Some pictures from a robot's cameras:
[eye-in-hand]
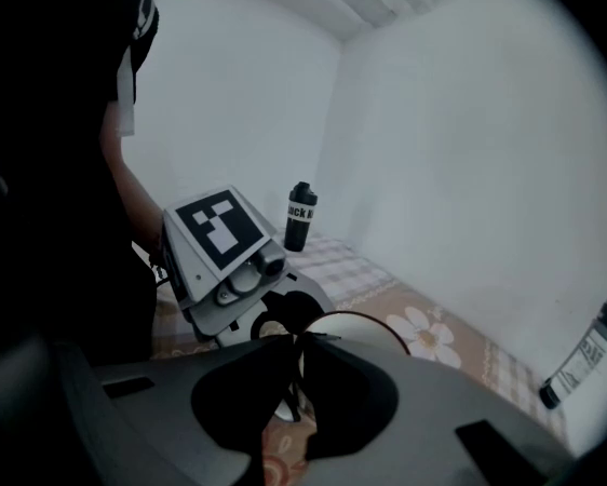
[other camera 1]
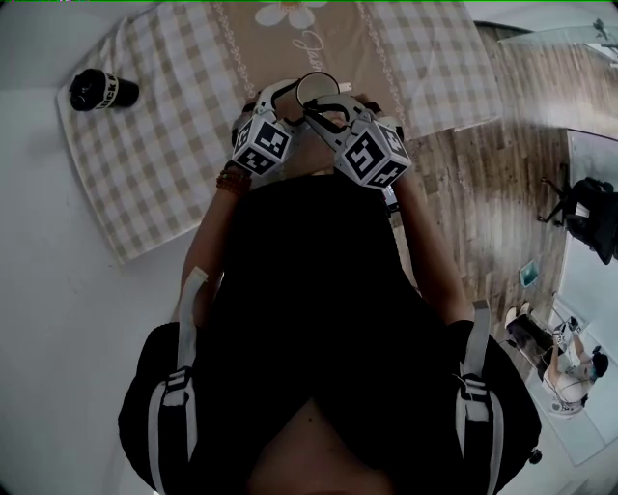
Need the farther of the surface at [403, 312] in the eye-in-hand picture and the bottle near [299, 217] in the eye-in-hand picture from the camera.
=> bottle near [299, 217] in the eye-in-hand picture
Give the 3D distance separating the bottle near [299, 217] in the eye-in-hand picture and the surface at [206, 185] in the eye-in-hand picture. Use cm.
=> 42
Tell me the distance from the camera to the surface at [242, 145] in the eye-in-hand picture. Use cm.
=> 59
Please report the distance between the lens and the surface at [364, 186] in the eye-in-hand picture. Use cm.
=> 60
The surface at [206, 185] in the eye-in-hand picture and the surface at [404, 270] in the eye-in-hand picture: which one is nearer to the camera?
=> surface at [404, 270] in the eye-in-hand picture
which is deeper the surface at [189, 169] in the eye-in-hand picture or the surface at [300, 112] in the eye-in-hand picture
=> surface at [300, 112] in the eye-in-hand picture
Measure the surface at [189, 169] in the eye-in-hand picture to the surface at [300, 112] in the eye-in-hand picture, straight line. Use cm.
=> 55
